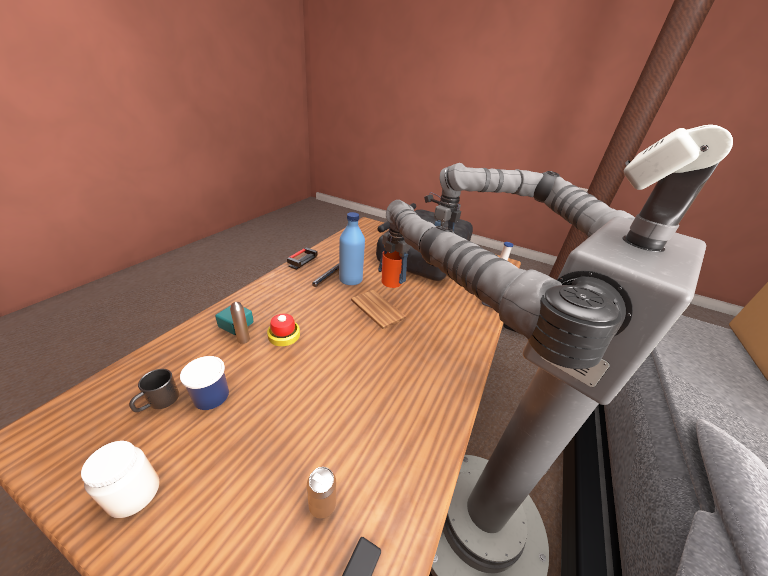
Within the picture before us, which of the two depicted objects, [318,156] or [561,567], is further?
[318,156]

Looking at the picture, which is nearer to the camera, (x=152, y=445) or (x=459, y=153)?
(x=152, y=445)

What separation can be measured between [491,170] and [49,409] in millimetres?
1429

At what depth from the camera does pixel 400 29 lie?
9.925 ft

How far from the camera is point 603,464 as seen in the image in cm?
135.3

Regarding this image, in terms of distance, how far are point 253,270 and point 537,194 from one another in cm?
239.4

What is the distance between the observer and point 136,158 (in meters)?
2.43

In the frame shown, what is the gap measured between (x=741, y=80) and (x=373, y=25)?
3.02 m

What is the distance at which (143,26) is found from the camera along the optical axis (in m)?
2.21

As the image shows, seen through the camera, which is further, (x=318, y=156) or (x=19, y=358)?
(x=318, y=156)

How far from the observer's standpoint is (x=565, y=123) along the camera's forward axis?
2.79 m

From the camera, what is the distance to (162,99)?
2454 mm

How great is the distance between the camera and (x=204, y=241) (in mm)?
3112

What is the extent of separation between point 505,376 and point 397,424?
1365 millimetres

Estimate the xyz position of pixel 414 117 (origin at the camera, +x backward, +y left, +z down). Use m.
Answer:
(-3.344, -0.327, -1.828)

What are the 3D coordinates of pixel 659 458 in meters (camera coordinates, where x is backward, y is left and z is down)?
(-1.028, -0.908, 0.562)

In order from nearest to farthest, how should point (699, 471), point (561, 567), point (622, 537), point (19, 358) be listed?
1. point (699, 471)
2. point (622, 537)
3. point (561, 567)
4. point (19, 358)

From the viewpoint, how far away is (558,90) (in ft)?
8.88

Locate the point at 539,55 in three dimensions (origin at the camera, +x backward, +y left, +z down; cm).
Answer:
(-265.5, -132.4, -197.9)

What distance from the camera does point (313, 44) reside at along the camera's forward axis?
3.47 m

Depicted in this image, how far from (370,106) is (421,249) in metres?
3.35

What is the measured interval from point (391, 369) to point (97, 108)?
106.84 inches

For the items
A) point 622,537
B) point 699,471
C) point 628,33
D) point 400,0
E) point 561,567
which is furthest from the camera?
point 400,0
